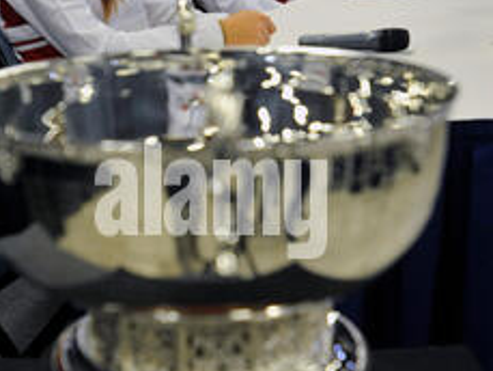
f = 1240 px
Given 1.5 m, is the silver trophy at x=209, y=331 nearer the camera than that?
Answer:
Yes
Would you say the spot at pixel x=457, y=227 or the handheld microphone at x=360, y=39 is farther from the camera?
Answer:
handheld microphone at x=360, y=39
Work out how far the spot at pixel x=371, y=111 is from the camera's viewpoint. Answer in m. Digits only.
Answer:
1.31
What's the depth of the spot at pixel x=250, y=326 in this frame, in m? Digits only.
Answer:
1.05
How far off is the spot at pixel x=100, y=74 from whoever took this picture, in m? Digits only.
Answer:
1.29
